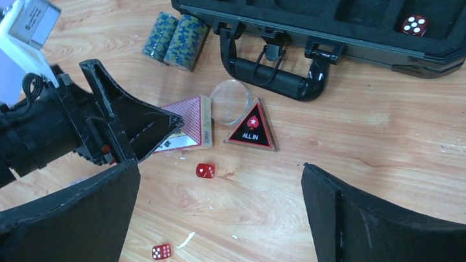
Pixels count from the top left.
the die @ (414, 25) L-R distance from jaws: Right by 16 cm
the blue chip roll @ (161, 35) L-R distance from jaws: Left by 9 cm
the triangular button L-R distance from jaws: Right by 3 cm
the triangular button offset from the jaw tips along pointing direction: 13 cm
forward gap from the jaw tips along the gripper's axis to the blue chip roll @ (161, 35): 28 cm
